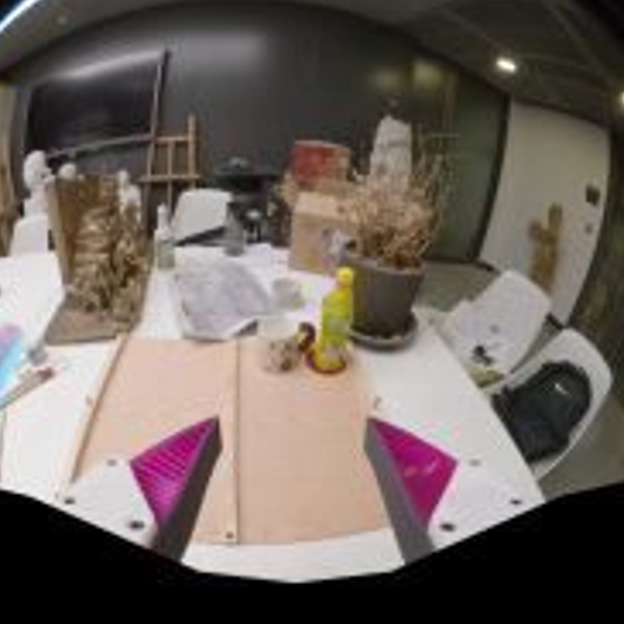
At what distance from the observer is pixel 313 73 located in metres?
1.998

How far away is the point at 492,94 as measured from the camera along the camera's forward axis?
253.9 centimetres

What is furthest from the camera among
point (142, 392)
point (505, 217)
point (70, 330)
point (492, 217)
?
point (492, 217)

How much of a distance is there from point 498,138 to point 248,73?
3280 millimetres

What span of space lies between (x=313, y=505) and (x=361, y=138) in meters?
2.827

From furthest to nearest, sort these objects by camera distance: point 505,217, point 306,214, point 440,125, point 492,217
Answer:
point 492,217, point 505,217, point 440,125, point 306,214

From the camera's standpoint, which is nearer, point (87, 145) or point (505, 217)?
point (87, 145)

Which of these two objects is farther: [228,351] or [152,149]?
[152,149]

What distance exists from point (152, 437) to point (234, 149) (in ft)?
7.976

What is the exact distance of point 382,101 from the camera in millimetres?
2261

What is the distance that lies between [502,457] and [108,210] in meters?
1.209

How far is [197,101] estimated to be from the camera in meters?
1.893

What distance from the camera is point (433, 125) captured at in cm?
264.6

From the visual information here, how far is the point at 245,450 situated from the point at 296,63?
2.789 meters

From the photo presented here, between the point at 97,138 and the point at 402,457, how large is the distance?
2.881 metres

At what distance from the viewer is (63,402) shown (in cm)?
42.4

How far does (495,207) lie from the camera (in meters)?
3.537

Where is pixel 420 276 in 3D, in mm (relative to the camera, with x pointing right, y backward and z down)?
(258, -682, -85)

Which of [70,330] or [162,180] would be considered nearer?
[70,330]

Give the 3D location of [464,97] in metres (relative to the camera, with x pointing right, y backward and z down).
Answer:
(1.911, -2.547, -2.591)

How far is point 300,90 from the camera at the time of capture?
6.782ft

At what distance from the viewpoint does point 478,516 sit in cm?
6.4

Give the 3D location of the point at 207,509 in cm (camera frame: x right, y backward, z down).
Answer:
(-14.8, -34.7, 28.9)
